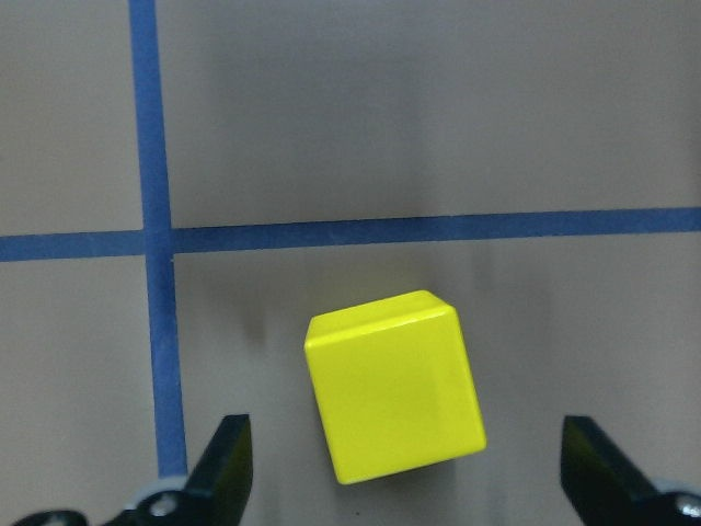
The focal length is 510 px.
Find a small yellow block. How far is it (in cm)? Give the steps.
Pixel: (395, 393)
Opposite edges: (317, 403), (468, 366)
Span in pixels = √((468 − 317)² + (403 − 366)²) = 155 px
Actual span ≈ 4.4 cm
Depth = focal length × actual span / span in pixels = 510 × 4.4 / 155 = 14.5 cm
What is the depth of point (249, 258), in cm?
19.2
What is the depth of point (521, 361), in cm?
20.0
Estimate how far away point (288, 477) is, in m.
0.198
